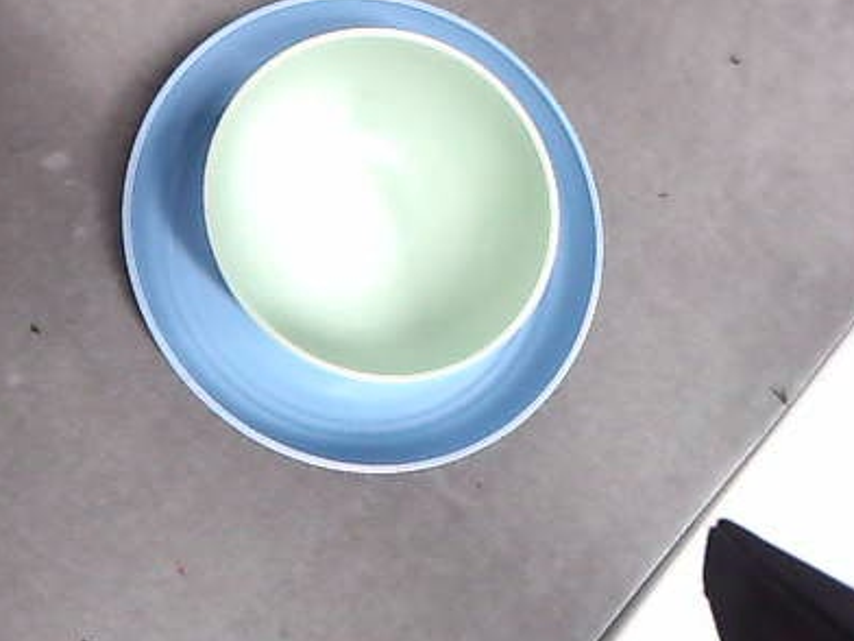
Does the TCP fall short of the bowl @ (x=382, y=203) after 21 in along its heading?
No

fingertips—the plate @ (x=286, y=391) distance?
10.9 in

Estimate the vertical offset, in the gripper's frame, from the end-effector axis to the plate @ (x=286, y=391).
3.9 in down

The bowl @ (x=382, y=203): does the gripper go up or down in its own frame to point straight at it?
Down

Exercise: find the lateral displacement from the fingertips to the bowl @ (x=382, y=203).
0.6 in right

